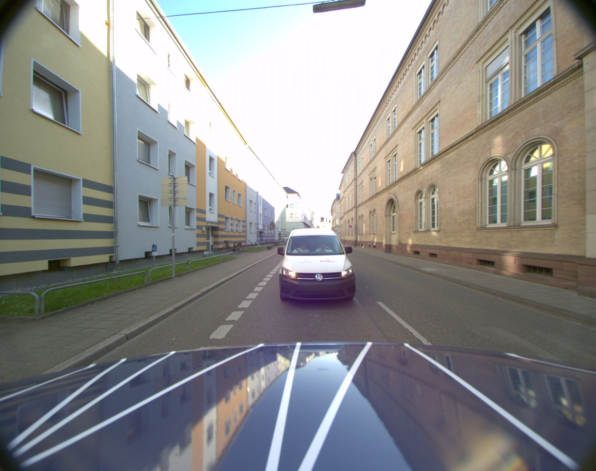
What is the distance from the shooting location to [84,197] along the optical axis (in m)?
6.80

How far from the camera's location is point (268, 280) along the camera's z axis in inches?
317

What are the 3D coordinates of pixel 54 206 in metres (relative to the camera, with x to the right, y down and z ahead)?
(-7.23, -0.93, 6.18)

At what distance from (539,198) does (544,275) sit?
239 cm

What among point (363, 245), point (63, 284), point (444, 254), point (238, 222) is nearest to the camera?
point (63, 284)

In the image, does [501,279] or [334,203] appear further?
[334,203]

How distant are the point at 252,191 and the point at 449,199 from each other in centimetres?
2126

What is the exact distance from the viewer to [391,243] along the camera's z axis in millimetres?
19157

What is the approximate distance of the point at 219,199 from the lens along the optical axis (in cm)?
1706

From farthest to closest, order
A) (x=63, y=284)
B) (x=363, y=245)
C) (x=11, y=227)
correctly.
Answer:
(x=363, y=245) → (x=63, y=284) → (x=11, y=227)

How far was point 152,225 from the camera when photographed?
10099 mm

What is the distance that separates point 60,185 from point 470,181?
15.1 meters

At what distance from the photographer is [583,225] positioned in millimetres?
5369

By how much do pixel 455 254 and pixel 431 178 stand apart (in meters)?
4.68

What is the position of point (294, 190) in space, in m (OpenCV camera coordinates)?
(-1.41, -14.80, 66.35)

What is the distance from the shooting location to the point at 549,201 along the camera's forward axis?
20.8 ft

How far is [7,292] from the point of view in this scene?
5.10m

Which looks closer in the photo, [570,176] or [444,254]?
[570,176]

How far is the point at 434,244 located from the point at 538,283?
5592 mm

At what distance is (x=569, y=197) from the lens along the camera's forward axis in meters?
5.66

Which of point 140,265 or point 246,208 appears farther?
point 246,208

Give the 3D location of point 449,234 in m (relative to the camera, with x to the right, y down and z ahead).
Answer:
(7.59, -0.18, 10.53)

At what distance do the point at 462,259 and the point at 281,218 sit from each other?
126ft
